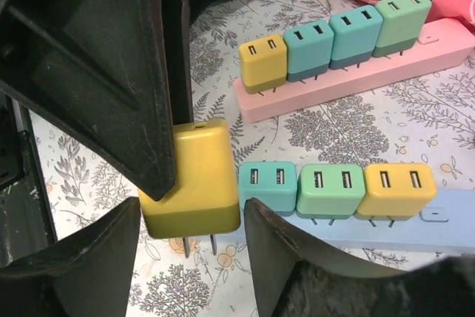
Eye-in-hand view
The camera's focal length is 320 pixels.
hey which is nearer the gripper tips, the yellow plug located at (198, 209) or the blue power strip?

The answer is the yellow plug.

